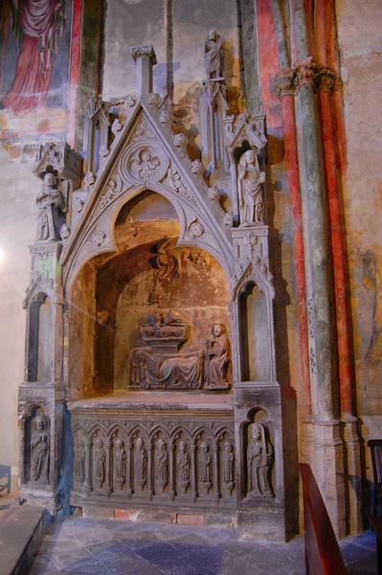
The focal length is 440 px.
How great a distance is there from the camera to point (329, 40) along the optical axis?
535 cm

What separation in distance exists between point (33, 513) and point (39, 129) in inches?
201

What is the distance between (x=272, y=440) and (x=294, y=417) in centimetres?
41

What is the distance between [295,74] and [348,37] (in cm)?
92

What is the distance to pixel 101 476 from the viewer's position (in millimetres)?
4980

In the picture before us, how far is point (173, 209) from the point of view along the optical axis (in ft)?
17.9

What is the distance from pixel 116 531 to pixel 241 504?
4.26 ft

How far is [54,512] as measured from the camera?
4785 millimetres

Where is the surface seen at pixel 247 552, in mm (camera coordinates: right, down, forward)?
(502, 2352, 3920)

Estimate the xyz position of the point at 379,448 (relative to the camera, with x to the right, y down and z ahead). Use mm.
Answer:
(1697, 1443, 3971)

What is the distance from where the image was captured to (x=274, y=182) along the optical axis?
5191 mm

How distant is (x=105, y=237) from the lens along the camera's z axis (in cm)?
529

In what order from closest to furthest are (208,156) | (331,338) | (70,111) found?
(331,338) < (208,156) < (70,111)

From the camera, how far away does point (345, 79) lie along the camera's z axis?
5289 mm

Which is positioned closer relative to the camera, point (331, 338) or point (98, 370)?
point (331, 338)

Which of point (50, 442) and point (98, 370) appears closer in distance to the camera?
point (50, 442)

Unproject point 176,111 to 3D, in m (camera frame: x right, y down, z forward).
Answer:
(-0.20, -2.49, 6.25)

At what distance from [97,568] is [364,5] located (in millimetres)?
6736

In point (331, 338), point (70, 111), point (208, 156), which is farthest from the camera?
point (70, 111)

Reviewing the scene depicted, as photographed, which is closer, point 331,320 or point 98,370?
point 331,320

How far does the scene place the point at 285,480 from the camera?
15.0 ft

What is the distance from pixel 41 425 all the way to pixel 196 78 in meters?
5.12

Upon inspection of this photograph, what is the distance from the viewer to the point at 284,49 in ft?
18.0
